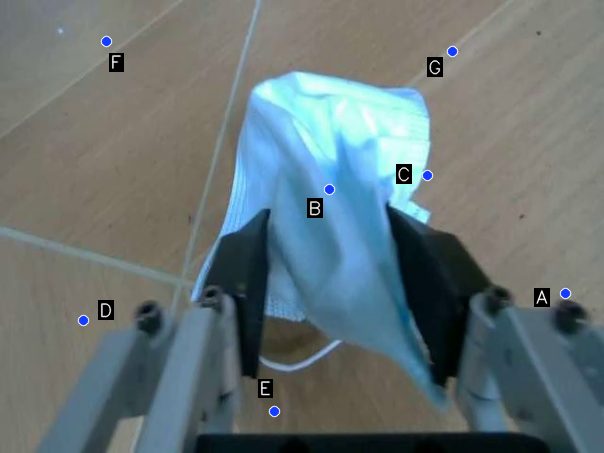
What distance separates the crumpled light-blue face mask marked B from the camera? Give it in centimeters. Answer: Approximately 12.6 centimeters.
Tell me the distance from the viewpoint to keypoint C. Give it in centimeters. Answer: 15.5 centimeters from the camera.
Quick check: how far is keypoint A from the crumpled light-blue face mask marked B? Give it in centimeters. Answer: That's roughly 10.9 centimeters.
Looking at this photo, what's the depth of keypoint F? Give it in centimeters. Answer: 21.8 centimeters or so.
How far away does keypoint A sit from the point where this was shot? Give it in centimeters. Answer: The depth is 12.9 centimeters.
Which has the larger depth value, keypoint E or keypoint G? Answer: Keypoint G, by depth.
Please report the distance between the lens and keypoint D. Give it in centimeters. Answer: 16.2 centimeters from the camera.
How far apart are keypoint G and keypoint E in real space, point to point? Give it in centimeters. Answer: 17.4 centimeters
